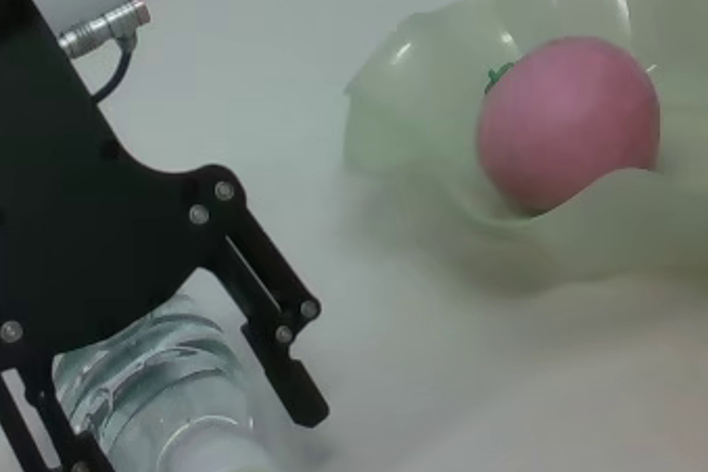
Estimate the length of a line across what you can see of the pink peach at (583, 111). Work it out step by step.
Physical size: about 6.8 cm
Opposite edges: (476, 157), (653, 82)
Apparent size = sqrt((653 - 476)^2 + (157 - 82)^2) = 192 px
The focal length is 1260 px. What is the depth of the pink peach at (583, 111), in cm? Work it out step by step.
Distance = focal length * physical size / apparent size = 1260 * 6.8 / 192 = 44.6 cm
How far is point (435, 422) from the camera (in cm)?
39.2
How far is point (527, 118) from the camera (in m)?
0.445
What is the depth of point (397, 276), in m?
0.470
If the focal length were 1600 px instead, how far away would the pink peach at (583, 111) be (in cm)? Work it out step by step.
Distance = focal length * physical size / apparent size = 1600 * 6.8 / 192 = 56.7 cm
